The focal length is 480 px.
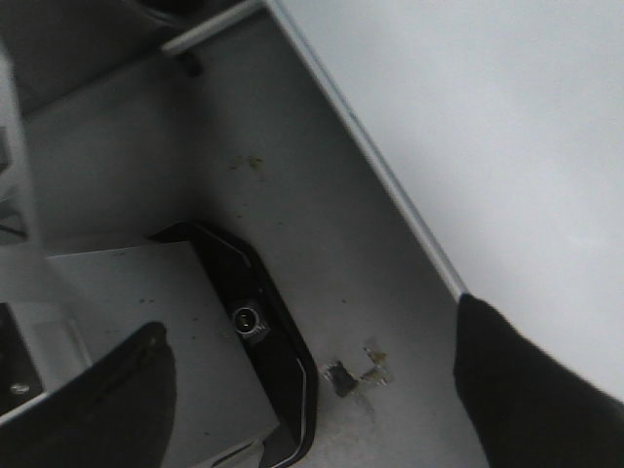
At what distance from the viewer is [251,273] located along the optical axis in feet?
3.365

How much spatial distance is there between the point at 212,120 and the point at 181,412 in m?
0.764

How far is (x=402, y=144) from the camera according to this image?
1.358ft

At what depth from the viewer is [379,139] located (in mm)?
434

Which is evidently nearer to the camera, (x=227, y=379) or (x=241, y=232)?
(x=227, y=379)

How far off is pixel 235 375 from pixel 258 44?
832mm

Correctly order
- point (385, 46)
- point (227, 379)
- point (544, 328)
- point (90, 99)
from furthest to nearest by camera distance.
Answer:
point (90, 99)
point (227, 379)
point (385, 46)
point (544, 328)

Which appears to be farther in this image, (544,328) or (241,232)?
(241,232)

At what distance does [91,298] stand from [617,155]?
594 millimetres

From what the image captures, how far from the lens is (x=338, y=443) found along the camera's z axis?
1057 mm

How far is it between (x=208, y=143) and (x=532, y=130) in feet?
3.236

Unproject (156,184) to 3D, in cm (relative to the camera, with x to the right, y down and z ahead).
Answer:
(-37.8, -9.4, 119.3)

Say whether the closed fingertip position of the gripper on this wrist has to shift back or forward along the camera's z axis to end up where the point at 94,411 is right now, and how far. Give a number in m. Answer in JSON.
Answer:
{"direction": "back", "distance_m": 0.041}

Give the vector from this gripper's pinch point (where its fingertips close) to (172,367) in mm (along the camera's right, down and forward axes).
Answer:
(-35, 1, -5)

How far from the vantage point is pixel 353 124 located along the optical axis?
0.459 m

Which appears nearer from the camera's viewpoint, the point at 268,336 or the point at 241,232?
the point at 268,336

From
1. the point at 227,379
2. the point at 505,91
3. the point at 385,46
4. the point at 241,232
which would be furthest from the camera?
the point at 241,232

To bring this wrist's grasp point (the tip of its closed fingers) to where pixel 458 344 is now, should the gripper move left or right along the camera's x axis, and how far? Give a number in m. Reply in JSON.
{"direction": "right", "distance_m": 0.033}

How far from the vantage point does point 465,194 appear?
37.3 cm

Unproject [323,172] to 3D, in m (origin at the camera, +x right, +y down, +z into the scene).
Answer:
(0.035, -0.125, 1.176)

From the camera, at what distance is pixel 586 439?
6.5cm

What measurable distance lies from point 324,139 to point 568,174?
91.1 centimetres

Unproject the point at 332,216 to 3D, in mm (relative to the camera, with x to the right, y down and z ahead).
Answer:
(58, -14, 1155)

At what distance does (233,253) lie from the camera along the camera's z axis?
40.72 inches

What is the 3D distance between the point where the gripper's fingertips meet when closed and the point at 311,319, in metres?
1.015

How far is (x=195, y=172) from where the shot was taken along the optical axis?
3.921ft

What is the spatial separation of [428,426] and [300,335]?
33.8cm
